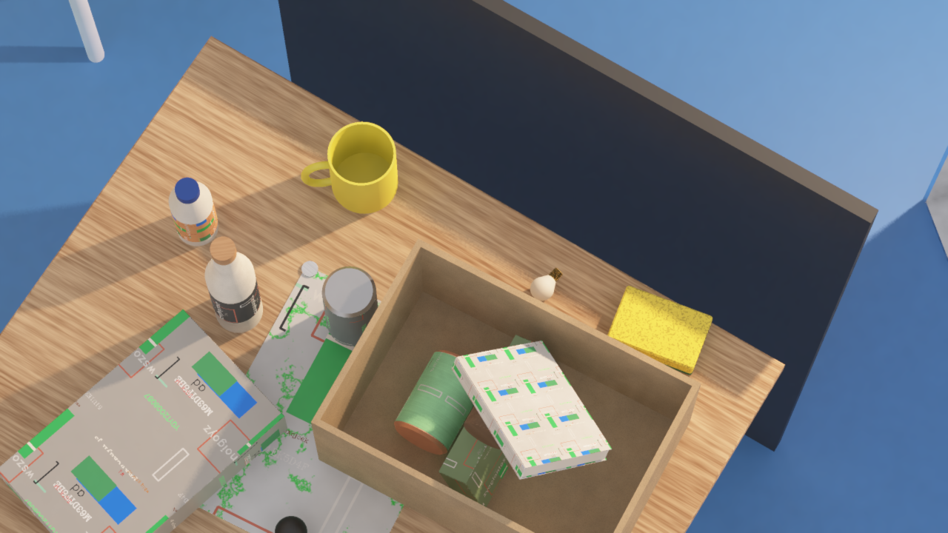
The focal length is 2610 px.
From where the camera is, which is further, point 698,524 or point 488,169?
point 698,524

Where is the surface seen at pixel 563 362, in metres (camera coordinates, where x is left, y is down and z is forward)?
(-0.112, 0.119, 3.240)

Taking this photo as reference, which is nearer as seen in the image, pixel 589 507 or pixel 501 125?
pixel 589 507

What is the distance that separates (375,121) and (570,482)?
0.832 m

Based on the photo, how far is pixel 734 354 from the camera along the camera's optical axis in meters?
3.255

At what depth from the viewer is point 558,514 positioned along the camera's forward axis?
3.183 m

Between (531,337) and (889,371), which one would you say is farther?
(889,371)

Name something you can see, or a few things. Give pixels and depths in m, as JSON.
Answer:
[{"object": "mug", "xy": [359, 168], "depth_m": 3.332}, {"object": "can", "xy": [349, 303], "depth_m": 3.146}]

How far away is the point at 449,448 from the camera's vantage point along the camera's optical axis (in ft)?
10.532

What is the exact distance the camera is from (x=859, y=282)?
4.218 meters

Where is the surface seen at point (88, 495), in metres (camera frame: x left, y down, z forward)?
(0.464, 0.276, 3.133)

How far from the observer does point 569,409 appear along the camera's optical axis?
3051 millimetres

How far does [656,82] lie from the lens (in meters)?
4.333

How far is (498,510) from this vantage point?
125.37 inches

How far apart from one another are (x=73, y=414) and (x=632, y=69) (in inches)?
58.42

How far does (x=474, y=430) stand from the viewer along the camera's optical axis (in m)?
3.087

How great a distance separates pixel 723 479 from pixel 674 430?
1.086 metres

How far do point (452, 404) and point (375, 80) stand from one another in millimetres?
683
